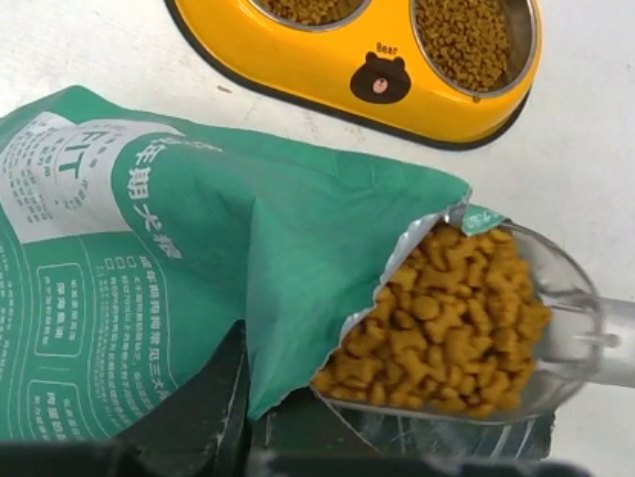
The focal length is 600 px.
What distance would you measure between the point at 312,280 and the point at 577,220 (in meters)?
0.594

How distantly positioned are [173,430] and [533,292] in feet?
0.404

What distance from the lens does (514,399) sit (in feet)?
0.545

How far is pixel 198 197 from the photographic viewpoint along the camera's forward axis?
139 mm

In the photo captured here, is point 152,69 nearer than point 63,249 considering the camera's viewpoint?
No

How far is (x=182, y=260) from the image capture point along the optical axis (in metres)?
0.145

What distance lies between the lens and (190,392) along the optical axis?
0.316ft

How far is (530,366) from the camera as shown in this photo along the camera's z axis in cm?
16.7

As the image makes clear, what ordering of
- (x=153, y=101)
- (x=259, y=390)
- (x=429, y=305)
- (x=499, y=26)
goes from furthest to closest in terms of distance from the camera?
(x=499, y=26), (x=153, y=101), (x=429, y=305), (x=259, y=390)

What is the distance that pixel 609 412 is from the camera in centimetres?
64.4

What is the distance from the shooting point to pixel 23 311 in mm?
166

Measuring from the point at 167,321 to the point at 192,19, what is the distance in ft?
1.286

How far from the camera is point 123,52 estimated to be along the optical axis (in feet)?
1.517

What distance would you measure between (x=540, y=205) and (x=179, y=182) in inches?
21.60

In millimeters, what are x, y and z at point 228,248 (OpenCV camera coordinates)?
(-20, 2, 137)

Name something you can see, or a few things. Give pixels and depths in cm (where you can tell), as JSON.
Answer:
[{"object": "yellow double-bowl feeder", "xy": [371, 66], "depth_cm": 50.5}, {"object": "teal pet food bag", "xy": [149, 249], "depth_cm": 15.0}, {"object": "clear plastic scoop", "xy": [562, 332]}]

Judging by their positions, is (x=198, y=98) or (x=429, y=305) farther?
(x=198, y=98)

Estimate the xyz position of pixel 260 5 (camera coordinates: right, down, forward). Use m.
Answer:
(-0.044, -0.178, 0.468)
